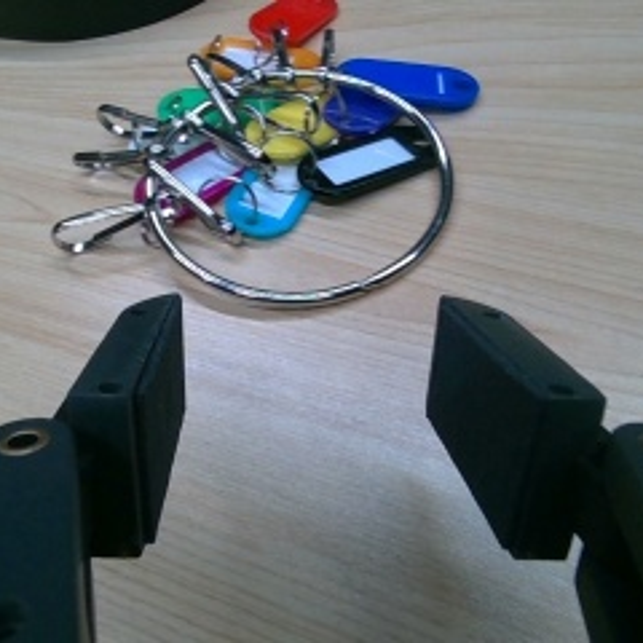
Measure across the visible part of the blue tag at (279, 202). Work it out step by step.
Physical size ≈ 2.4 cm
Edges: (226, 202), (309, 202)
Size in pixels = 309 − 226 = 83 px
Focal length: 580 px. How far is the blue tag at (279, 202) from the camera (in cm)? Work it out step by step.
Depth = focal length × physical size / size in pixels = 580 × 2.4 / 83 = 16.8 cm
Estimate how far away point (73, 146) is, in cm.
20.6
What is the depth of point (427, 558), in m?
0.112
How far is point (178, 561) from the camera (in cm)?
11.8
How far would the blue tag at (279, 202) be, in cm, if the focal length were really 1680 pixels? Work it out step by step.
Depth = focal length × physical size / size in pixels = 1680 × 2.4 / 83 = 48.6 cm
